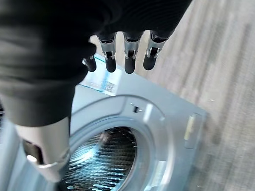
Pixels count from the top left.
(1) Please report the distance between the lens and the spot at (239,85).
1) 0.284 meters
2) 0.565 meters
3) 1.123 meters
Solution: 2)
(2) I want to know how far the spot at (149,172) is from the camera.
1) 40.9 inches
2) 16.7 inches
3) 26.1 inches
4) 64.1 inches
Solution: 2)
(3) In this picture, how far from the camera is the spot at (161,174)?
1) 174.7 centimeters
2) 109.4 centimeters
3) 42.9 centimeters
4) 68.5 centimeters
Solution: 3)
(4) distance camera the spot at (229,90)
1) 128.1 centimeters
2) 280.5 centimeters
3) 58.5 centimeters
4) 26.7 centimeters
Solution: 3)
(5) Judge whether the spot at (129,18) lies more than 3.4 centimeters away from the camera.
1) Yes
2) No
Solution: 1)
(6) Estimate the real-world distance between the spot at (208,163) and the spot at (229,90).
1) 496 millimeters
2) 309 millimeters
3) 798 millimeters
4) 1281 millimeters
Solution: 2)
